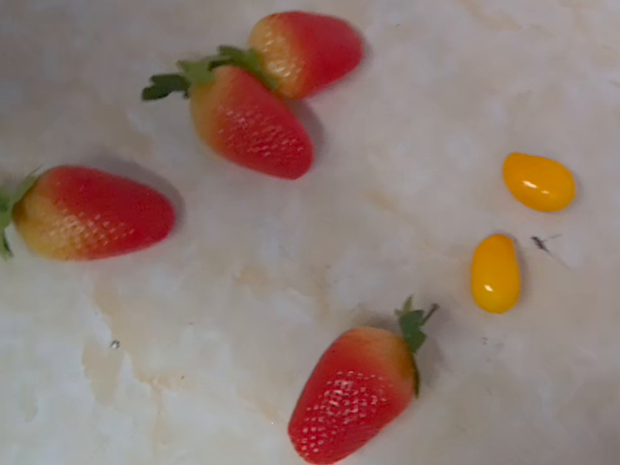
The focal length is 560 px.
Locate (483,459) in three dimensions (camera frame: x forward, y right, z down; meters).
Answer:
(0.238, 0.079, 0.097)

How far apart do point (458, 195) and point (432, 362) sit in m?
0.085

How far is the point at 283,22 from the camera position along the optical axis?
28.7 cm

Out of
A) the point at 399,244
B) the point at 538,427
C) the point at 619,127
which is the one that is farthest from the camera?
the point at 619,127

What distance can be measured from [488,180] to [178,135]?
15.9cm

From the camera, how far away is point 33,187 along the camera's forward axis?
256 millimetres

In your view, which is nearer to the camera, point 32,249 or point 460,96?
point 32,249

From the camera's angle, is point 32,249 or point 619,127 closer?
point 32,249

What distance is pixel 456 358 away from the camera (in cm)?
25.6

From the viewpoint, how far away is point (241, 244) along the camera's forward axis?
10.97 inches

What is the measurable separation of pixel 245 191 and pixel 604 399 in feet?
0.660

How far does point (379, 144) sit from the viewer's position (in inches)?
11.81

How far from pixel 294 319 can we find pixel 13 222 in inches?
4.62

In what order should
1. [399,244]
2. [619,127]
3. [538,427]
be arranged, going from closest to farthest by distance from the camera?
[538,427], [399,244], [619,127]

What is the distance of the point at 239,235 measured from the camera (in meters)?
0.280

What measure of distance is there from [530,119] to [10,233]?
26.4 centimetres

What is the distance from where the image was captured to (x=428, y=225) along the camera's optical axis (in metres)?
0.282

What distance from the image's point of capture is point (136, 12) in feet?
1.077

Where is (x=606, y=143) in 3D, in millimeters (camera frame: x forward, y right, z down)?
(302, 171, -49)

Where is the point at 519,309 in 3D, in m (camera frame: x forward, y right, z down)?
(0.265, 0.106, 0.035)

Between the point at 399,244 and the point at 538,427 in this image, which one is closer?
the point at 538,427

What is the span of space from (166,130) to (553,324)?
8.40 inches

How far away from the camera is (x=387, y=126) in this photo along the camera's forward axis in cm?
30.4
